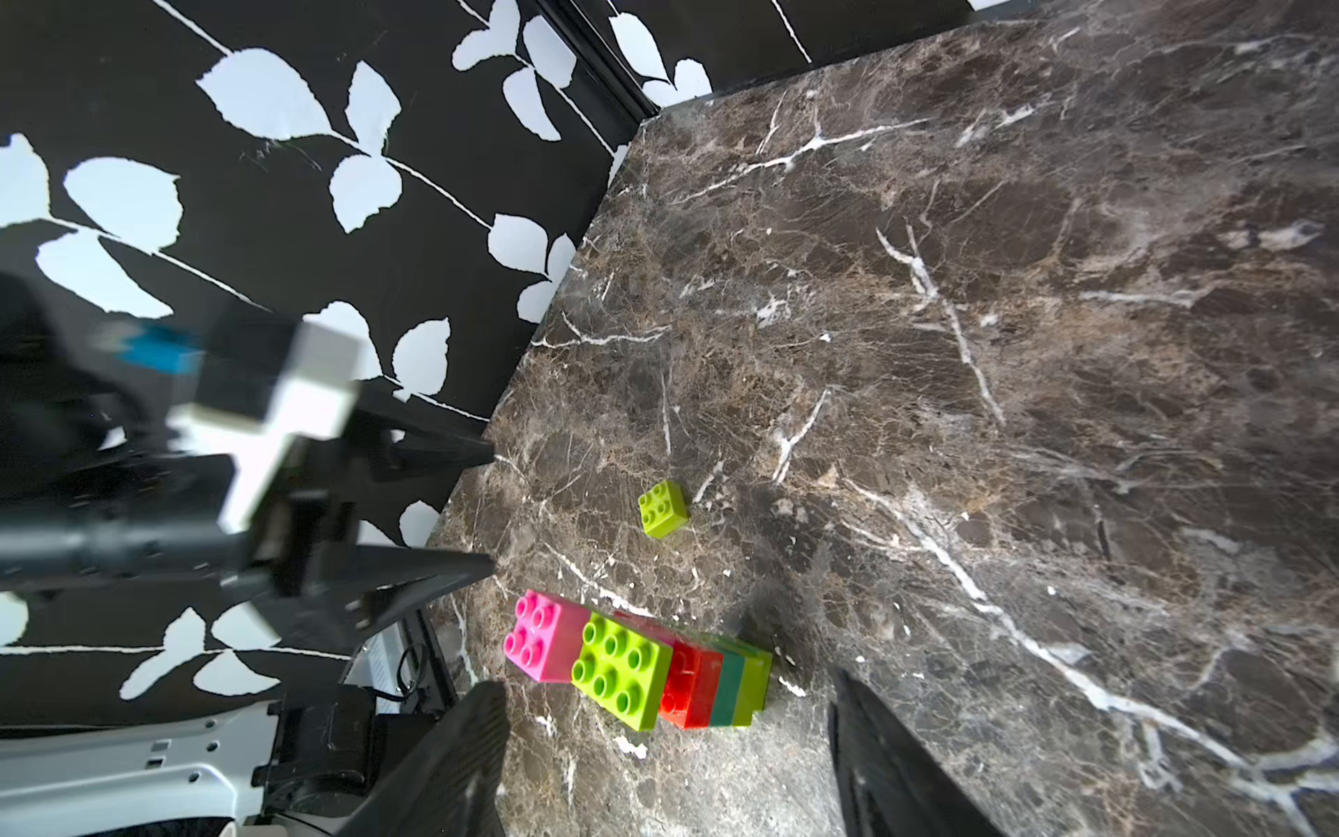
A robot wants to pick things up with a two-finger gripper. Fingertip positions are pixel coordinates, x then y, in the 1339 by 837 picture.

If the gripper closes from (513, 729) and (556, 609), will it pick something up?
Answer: No

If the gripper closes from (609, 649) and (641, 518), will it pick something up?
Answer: No

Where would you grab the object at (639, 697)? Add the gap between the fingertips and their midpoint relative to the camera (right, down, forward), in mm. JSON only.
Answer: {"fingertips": [[588, 718], [623, 594]], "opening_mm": 53, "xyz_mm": [-27, 100, 224]}

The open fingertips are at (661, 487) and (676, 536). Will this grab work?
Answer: Yes

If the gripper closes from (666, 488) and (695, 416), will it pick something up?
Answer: No

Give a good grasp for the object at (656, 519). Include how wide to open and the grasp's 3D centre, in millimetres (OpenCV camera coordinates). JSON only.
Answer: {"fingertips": [[652, 549], [683, 474]], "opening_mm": 62, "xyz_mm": [3, 62, 384]}

